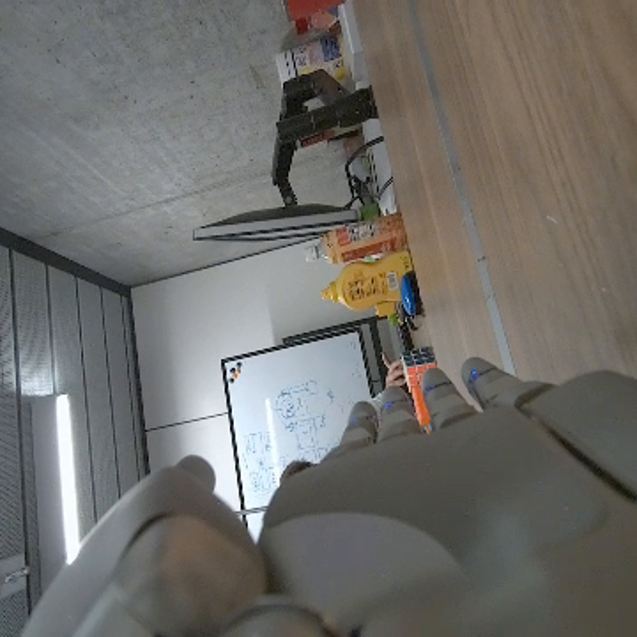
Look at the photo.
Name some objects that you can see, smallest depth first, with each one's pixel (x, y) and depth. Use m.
black monitor arm: [342, 108], 0.674 m
blue object: [411, 303], 0.677 m
yellow mustard bottle: [363, 285], 0.776 m
whiteboard: [289, 404], 2.010 m

